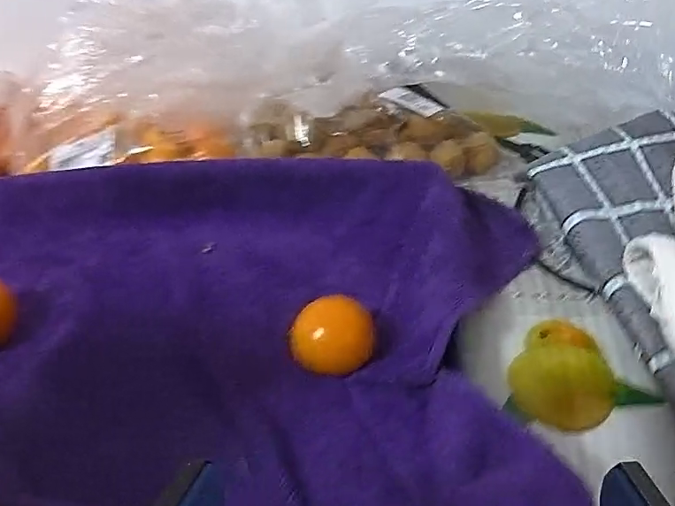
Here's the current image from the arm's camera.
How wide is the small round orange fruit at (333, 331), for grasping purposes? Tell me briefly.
The breadth of the small round orange fruit at (333, 331) is about 36 mm.
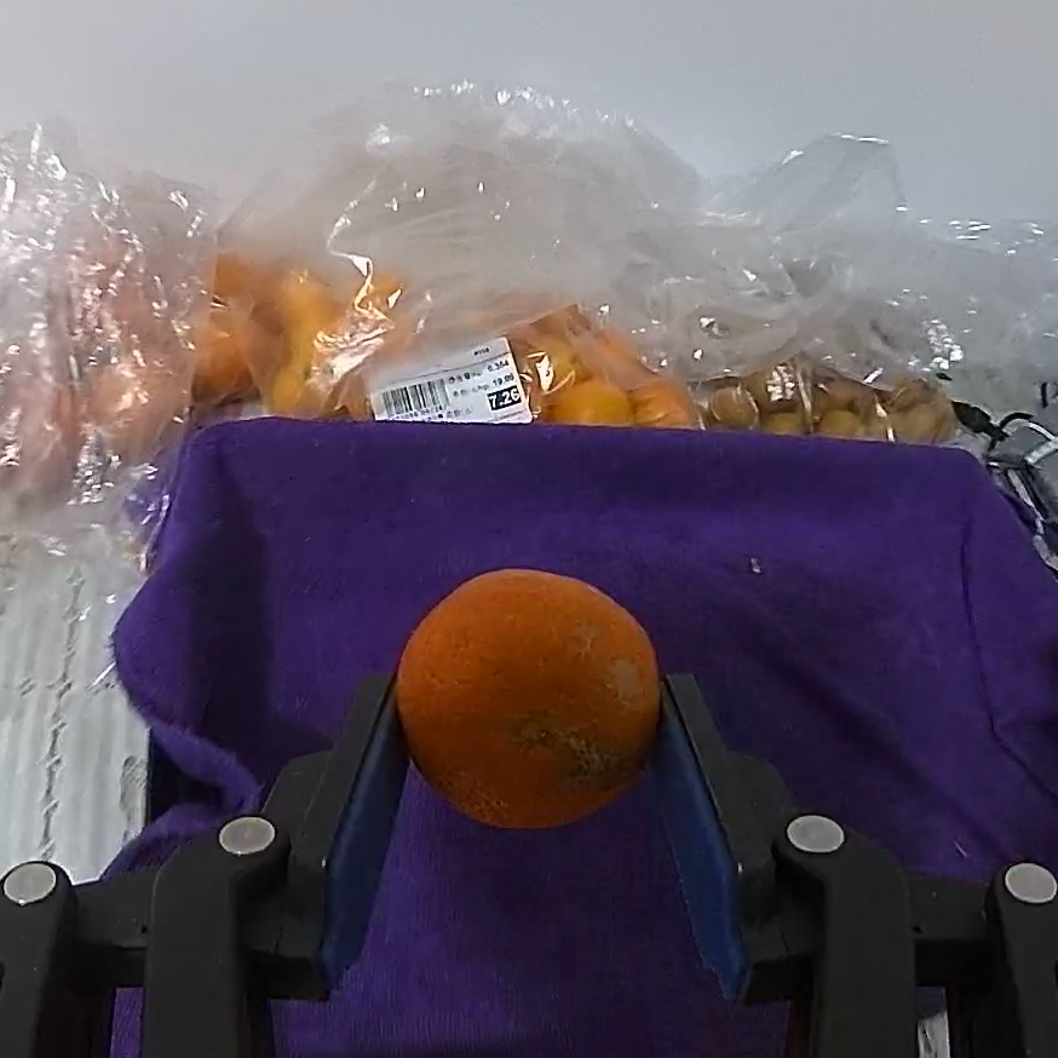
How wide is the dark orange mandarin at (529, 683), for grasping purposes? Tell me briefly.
The breadth of the dark orange mandarin at (529, 683) is about 39 mm.
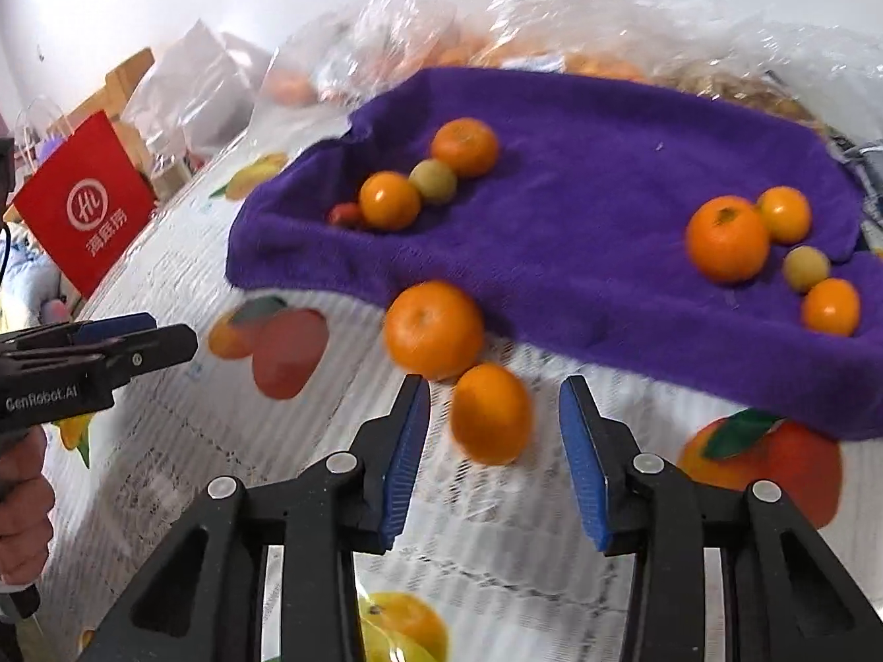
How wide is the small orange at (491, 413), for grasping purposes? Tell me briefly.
The breadth of the small orange at (491, 413) is about 28 mm.
